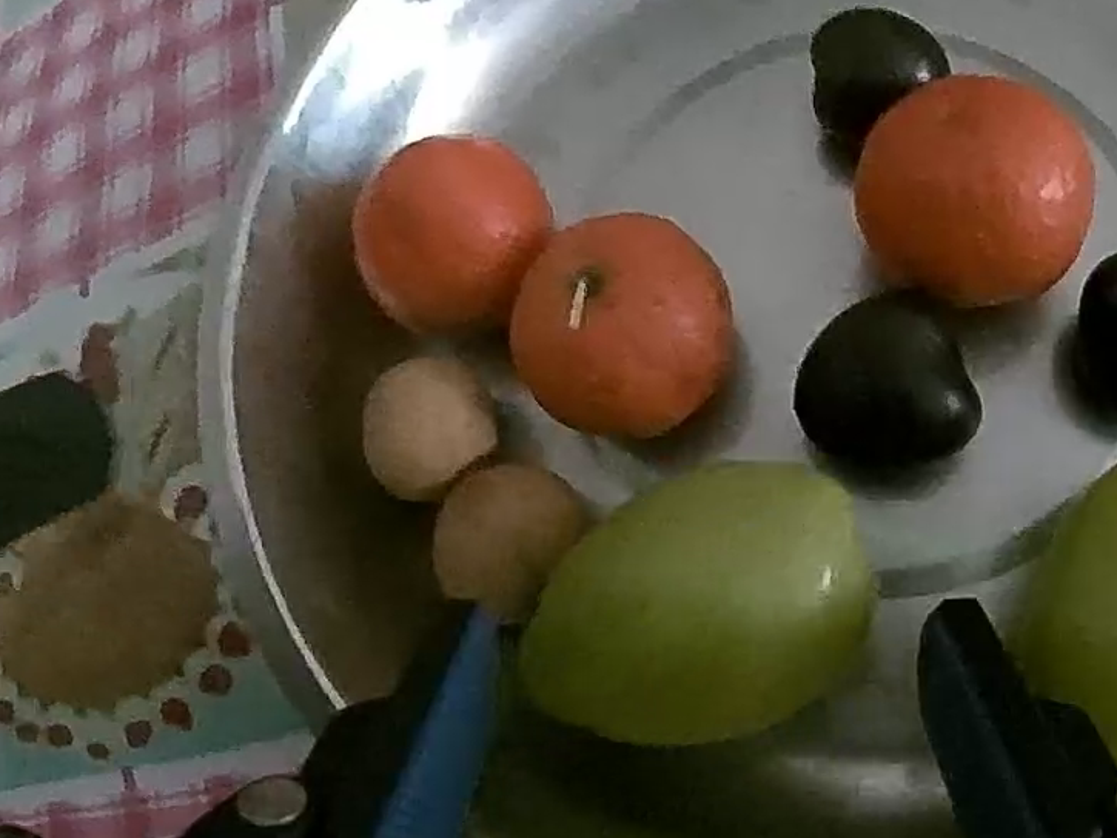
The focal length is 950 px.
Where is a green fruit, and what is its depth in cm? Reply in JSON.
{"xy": [718, 601], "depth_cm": 11.8}
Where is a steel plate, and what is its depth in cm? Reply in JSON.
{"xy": [615, 3], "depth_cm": 19.0}
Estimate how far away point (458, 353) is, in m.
0.170
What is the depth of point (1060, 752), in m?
0.081
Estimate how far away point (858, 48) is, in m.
0.159
